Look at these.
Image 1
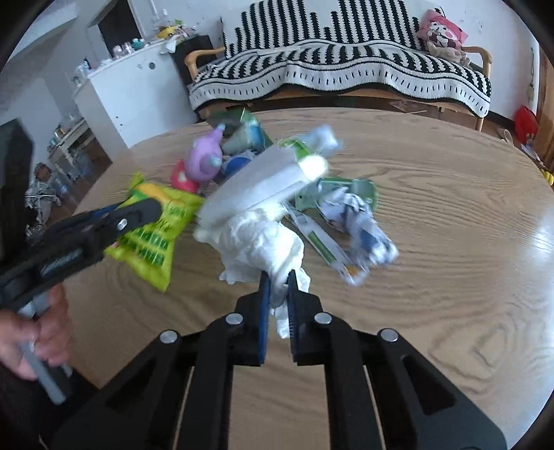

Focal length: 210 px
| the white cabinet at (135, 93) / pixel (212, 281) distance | 61 in. |
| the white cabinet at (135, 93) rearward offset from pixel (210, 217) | 33 in. |
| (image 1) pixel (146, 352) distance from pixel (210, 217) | 4 in. |
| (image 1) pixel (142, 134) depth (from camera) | 45 in. |
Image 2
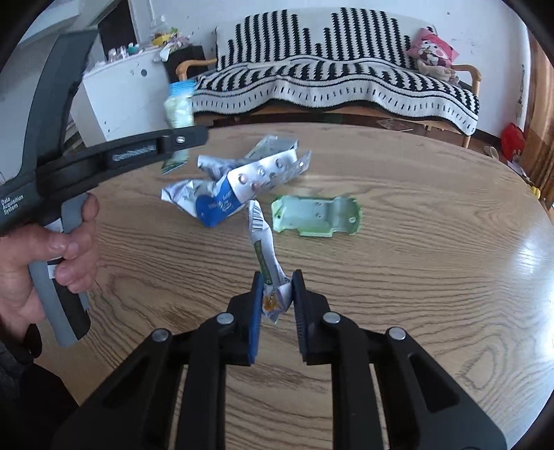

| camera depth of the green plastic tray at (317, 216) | 8 in. |
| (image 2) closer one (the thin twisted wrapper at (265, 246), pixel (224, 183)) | The thin twisted wrapper at (265, 246). |
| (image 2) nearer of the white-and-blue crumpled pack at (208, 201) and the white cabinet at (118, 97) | The white-and-blue crumpled pack. |
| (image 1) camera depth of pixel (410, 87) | 25 in. |
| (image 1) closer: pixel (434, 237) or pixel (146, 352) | Pixel (146, 352). |
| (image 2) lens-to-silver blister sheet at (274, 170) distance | 9 in. |
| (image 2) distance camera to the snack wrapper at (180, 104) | 5 in. |
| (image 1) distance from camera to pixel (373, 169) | 9 in. |
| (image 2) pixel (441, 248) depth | 6 in. |
